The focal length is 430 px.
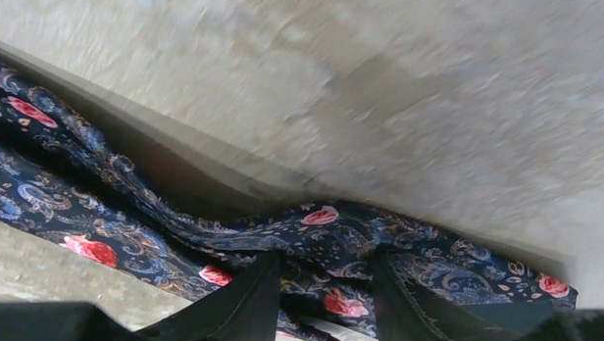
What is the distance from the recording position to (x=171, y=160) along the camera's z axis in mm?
125

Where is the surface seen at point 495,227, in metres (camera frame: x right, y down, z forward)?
(0.063, 0.019, 0.134)

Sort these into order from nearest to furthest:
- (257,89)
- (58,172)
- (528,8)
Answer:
(528,8) → (257,89) → (58,172)

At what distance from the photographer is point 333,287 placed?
0.501ft

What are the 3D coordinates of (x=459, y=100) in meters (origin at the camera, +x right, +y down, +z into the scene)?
(0.038, -0.017, 0.101)

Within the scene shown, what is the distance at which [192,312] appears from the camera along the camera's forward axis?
0.09 metres

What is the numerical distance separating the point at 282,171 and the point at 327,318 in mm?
76

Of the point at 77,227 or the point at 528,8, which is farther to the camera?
the point at 77,227

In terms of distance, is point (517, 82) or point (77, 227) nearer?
point (517, 82)

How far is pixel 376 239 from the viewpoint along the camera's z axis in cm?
13.7

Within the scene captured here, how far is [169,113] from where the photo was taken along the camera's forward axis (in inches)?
4.41

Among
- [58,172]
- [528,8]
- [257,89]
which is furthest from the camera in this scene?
[58,172]

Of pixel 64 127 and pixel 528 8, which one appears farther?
pixel 64 127

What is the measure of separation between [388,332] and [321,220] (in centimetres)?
3.9

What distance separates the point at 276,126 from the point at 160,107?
0.099 feet

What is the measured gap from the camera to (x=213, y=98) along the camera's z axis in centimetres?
10.7

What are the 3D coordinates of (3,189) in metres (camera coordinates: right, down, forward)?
(-0.086, 0.005, 0.129)

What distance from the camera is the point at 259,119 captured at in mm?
111

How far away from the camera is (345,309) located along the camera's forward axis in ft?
0.53

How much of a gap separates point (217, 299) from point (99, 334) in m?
0.06

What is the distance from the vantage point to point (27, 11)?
9.5 centimetres

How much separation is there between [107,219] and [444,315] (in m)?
0.10
